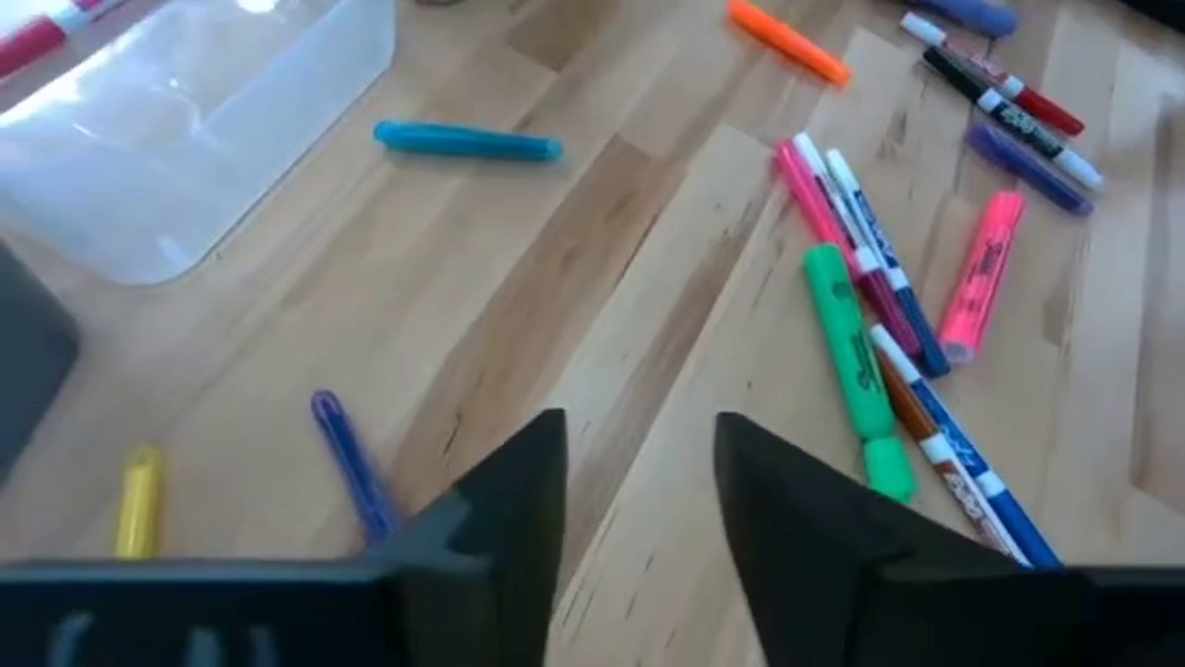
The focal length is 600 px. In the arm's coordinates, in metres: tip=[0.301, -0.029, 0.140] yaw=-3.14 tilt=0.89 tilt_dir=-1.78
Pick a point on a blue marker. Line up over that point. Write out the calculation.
Blue marker: pixel (354, 465)
Where the gripper would land: (535, 562)
Gap right in the picture ≈ -0.068 m
Gap up in the picture ≈ 0.029 m
Picture right, in the arm's axes = (cos(yaw), sin(yaw)) = (cos(-3.14), sin(-3.14)) = (-1.000, -0.002)
Picture up, in the arm's axes = (-sin(yaw), cos(yaw)) = (0.002, -1.000)
Move = gap right × picture right + gap up × picture up = -0.068 × (-1.000, -0.002) + 0.029 × (0.002, -1.000) = (0.068, -0.029) m
Goal = tip + move = (0.301, -0.029) + (0.068, -0.029) = (0.369, -0.058) m
Distance to move = √(0.068² + (-0.029)²) = 0.074 m
Already lined up (within 0.02 m)? 0.074 ≥ 0.02, so no
